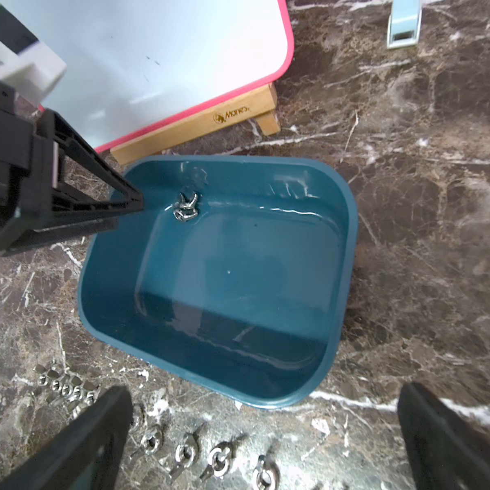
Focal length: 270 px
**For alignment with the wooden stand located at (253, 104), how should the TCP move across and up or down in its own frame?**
0.8 cm to the left; 8.4 cm up

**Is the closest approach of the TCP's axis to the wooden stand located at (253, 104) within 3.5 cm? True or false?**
False

